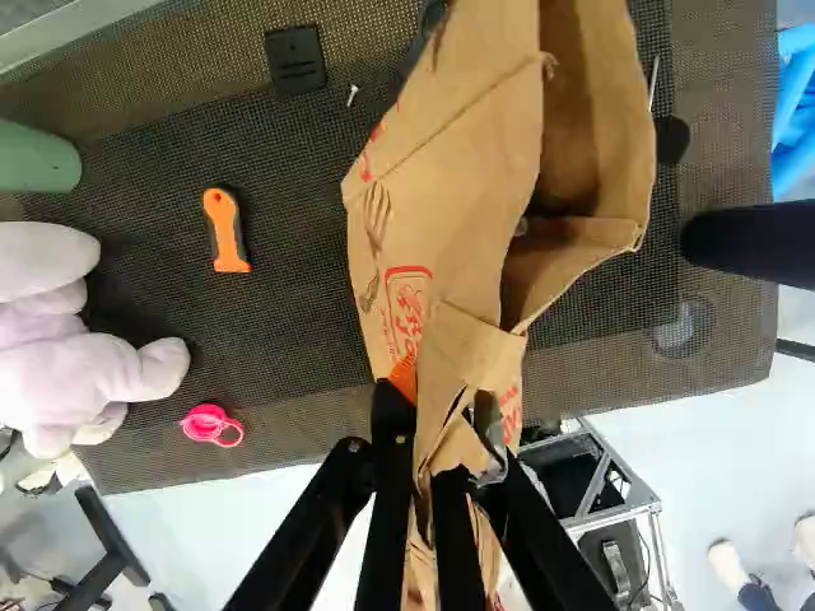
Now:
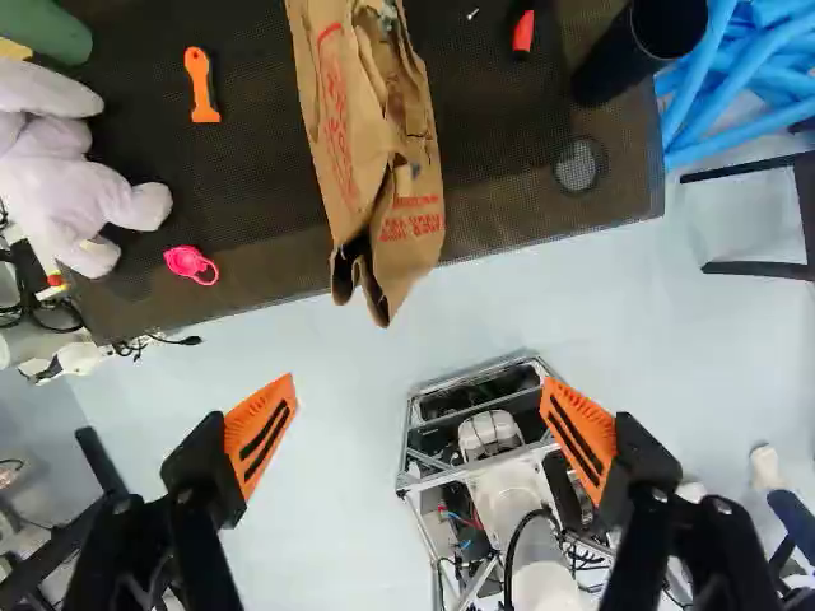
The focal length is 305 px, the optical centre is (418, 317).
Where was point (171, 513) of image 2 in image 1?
on the gripper
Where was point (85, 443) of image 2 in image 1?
[85, 501]
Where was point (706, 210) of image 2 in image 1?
hidden
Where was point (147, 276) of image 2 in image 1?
[158, 430]
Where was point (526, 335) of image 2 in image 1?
hidden
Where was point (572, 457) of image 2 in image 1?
moved
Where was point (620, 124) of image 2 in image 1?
[735, 282]
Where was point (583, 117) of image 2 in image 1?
[694, 275]
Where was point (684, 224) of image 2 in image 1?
hidden
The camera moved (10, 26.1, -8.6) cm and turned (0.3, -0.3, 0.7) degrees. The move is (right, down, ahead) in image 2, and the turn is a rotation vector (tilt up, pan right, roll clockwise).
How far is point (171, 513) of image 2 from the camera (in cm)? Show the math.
Match in image 1: it moves with the camera, so can't triangulate
Depth by eye ≈ 9.8 cm
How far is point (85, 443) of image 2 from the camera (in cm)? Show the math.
Match in image 1: (85, 501)
Lens distortion: too large to triangulate
Depth by eye ≈ 139.5 cm
